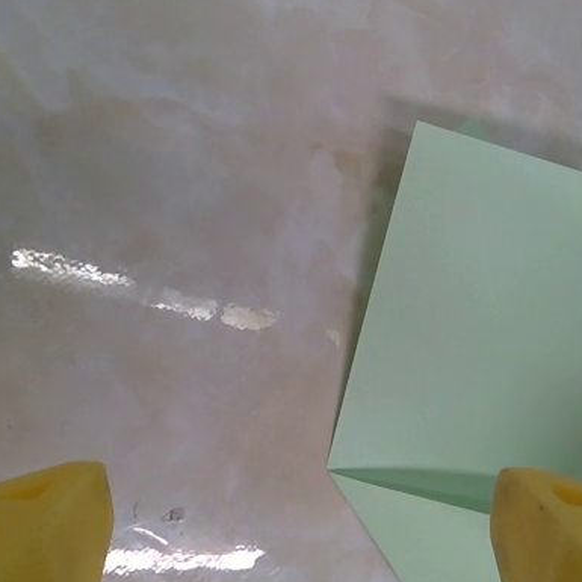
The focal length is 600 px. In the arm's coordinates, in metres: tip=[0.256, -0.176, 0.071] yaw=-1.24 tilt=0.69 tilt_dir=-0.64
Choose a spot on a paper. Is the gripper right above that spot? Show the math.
Paper: pixel (522, 263)
Where the gripper would land: (164, 401)
Gap right in the image ≈ 0.102 m
Gap up in the image ≈ 0.032 m
Image right, in the arm's axes = (cos(yaw), sin(yaw)) = (cos(-1.24), sin(-1.24)) = (0.325, -0.946)
Image up, in the arm's axes = (-sin(yaw), cos(yaw)) = (0.946, 0.325)
Move = gap right · image right + gap up · image up = 0.102 · (0.325, -0.946) + 0.032 · (0.946, 0.325) = (0.063, -0.086) m
New position = tip + move = (0.256, -0.176) + (0.063, -0.086) = (0.319, -0.262) m
Distance to move = √(0.063² + (-0.086)²) = 0.107 m
Lined up (within 0.02 m)? 0.107 ≥ 0.02, so no
